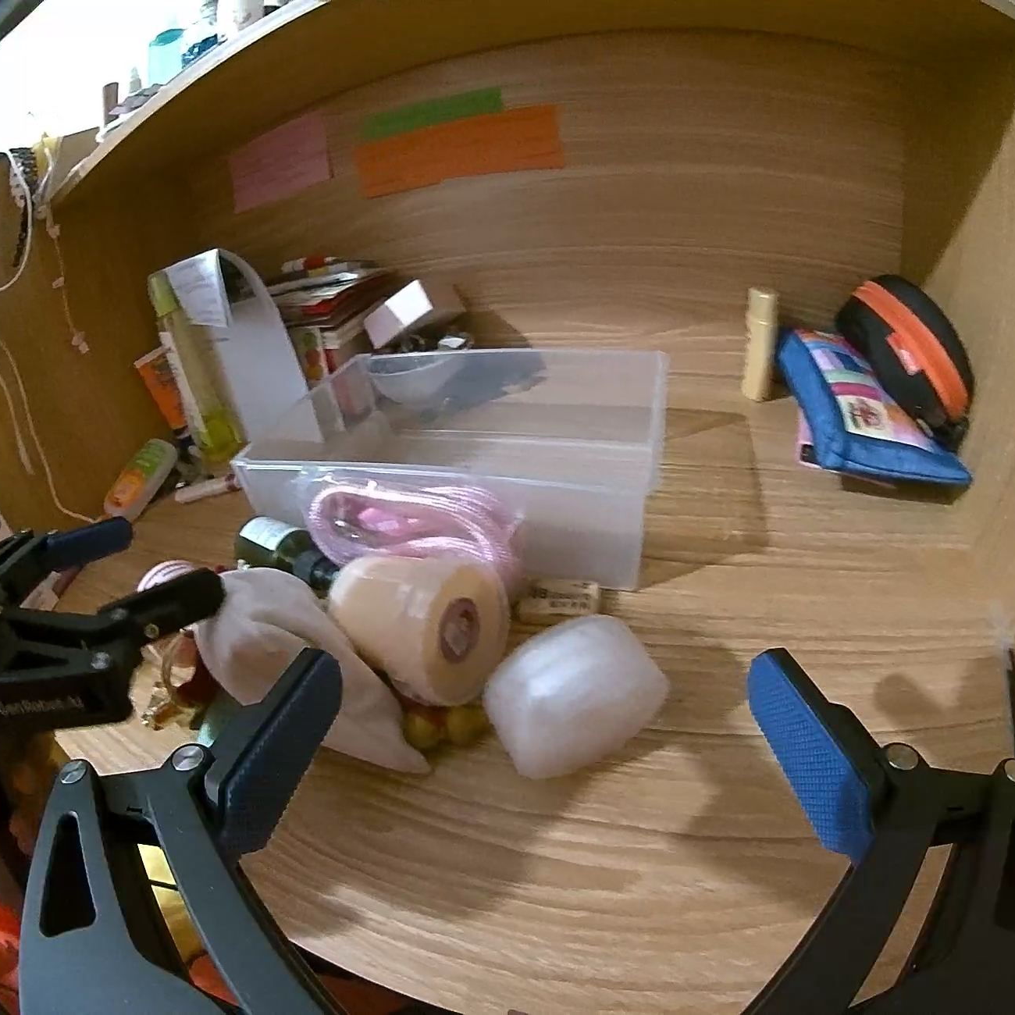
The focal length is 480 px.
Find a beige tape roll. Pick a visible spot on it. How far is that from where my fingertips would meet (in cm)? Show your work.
Where the fingertips would meet: at (548, 651), depth ≈ 12.9 cm
Beige tape roll: at (427, 621), depth ≈ 17.3 cm
Forward = object depth − fingertip depth = 17.3 − 12.9 = 4.4 cm
Right of the fingertips ≈ -4.5 cm
Down from the fingertips ≈ 0.2 cm
Total distance = √(forward² + right² + down²) = √(4.4² + (-4.5)² + 0.2²) = 6.3 cm
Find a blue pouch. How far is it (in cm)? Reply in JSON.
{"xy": [861, 431], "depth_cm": 25.6}
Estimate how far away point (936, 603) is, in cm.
20.9
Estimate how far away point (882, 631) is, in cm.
20.6
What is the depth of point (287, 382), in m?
0.391
